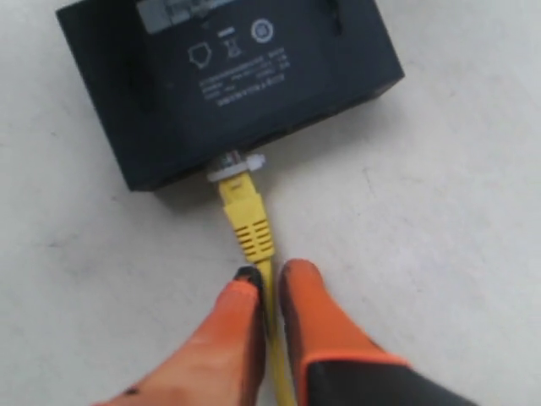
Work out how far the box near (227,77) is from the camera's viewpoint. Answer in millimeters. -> About 107 mm.
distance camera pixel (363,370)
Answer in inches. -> About 2.6 in.
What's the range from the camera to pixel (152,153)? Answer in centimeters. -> About 10.7 cm.
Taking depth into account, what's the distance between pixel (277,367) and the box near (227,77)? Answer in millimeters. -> About 77 mm.
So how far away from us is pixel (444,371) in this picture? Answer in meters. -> About 0.135 m.
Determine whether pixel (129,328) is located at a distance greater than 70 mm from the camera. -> Yes.
